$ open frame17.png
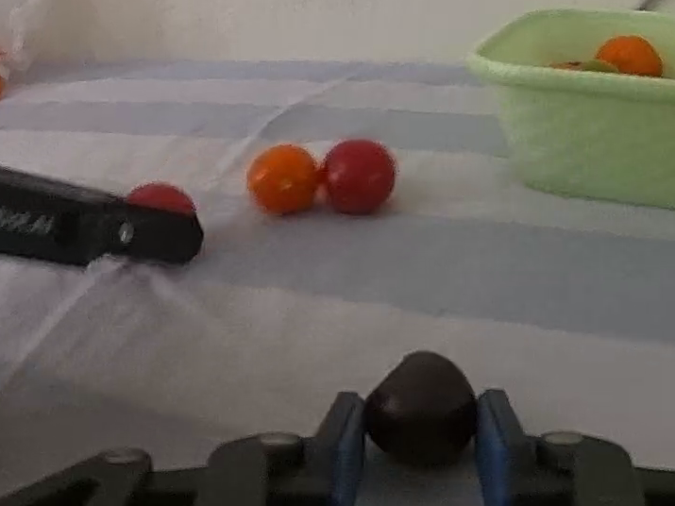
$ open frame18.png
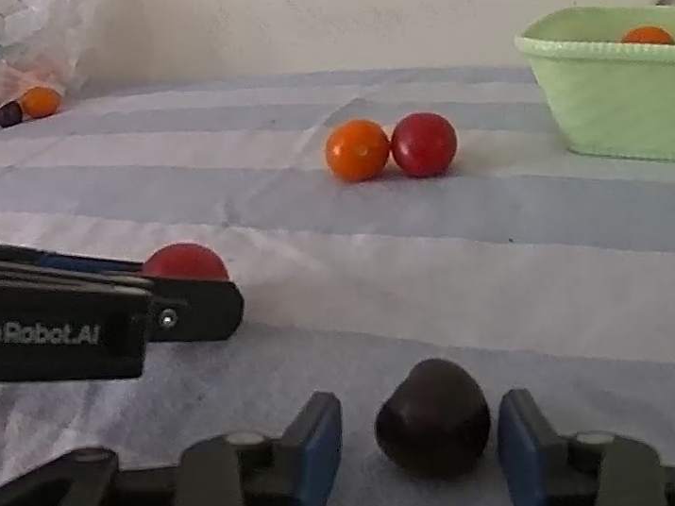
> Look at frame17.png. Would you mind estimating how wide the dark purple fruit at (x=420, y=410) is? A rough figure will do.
Roughly 0.02 metres.
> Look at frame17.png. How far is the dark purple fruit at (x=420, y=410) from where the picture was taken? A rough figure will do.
Close to 0.14 metres.
